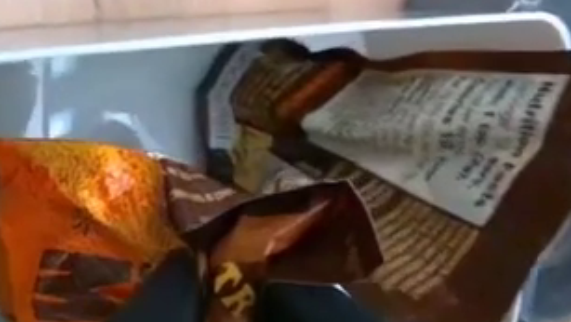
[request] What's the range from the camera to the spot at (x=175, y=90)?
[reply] Depth: 211 millimeters.
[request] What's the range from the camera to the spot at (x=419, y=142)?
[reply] Depth: 151 millimeters.
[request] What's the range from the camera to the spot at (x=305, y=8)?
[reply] Depth: 238 millimeters.
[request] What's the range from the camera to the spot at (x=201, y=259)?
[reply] Depth: 98 millimeters.
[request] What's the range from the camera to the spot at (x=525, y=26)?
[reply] Depth: 196 millimeters.
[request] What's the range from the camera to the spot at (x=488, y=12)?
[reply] Depth: 236 millimeters.
